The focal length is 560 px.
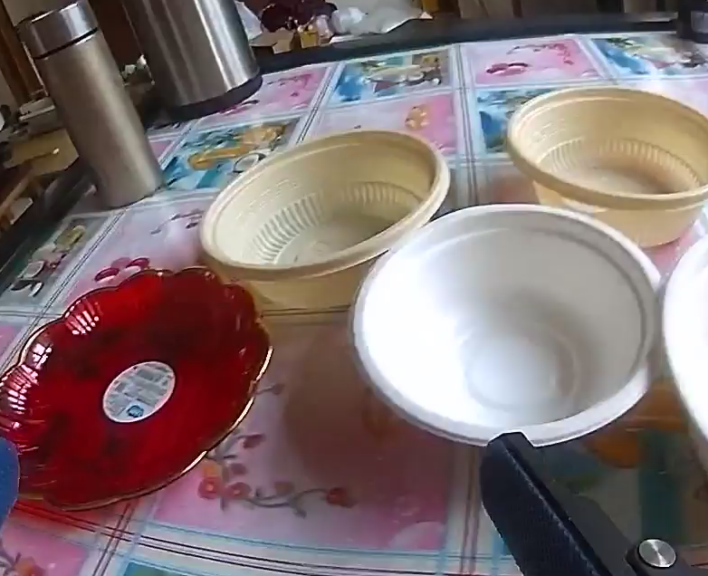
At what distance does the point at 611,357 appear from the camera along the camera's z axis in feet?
0.677

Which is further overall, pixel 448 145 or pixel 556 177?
pixel 448 145

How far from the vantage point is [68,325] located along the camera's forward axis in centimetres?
30.4

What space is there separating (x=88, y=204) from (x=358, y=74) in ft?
1.030

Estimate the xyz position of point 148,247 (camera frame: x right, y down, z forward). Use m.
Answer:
(-0.148, -0.029, 0.385)

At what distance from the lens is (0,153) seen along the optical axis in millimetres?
1571

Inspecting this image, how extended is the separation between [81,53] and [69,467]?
32.8cm

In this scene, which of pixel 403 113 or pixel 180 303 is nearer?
pixel 180 303

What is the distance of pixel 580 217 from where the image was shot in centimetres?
23.2

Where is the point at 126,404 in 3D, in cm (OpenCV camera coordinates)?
(-11.7, 6.2, 26.9)

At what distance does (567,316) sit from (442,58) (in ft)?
1.378

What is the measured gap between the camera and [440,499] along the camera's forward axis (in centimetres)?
20.1

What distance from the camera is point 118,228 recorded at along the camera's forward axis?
419 mm

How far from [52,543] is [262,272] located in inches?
6.52

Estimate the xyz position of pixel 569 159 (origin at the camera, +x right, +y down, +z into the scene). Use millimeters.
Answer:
(146, -82, 346)

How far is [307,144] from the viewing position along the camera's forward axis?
0.353 meters

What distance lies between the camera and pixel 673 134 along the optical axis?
0.307 metres

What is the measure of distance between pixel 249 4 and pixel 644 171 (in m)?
2.370

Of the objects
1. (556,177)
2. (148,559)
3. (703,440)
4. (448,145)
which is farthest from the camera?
(448,145)

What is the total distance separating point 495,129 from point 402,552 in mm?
327

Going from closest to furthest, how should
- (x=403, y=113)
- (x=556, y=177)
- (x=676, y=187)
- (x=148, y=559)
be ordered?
(x=148, y=559), (x=556, y=177), (x=676, y=187), (x=403, y=113)

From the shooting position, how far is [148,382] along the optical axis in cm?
27.9

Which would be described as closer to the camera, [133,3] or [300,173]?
[300,173]
